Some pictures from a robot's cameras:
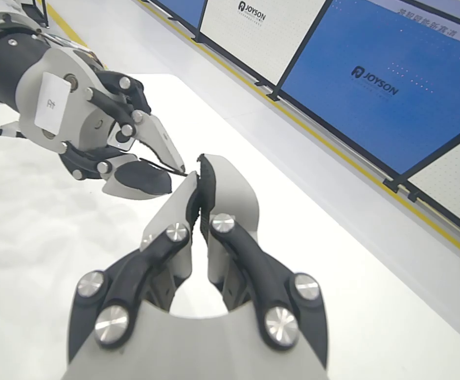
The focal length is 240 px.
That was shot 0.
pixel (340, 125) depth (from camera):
222cm
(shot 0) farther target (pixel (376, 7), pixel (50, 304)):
Pixel (376, 7)
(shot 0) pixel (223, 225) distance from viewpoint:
9cm
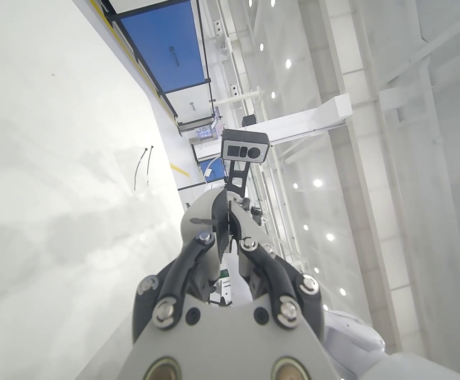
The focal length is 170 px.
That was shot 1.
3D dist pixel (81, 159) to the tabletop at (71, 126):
5cm
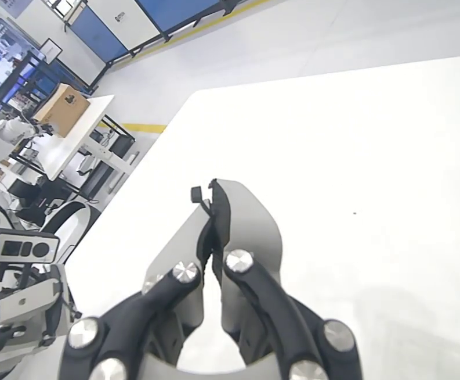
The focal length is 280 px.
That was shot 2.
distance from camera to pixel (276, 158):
41cm
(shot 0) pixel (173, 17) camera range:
284cm
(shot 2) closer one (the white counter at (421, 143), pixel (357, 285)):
Pixel (357, 285)
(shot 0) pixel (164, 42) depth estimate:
233cm
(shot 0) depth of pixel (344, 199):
176cm
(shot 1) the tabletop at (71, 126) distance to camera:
24cm
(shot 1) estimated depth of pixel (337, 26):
291cm
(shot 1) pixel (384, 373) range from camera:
23cm
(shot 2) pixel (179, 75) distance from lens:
275cm
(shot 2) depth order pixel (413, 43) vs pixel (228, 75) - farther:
Pixel (228, 75)
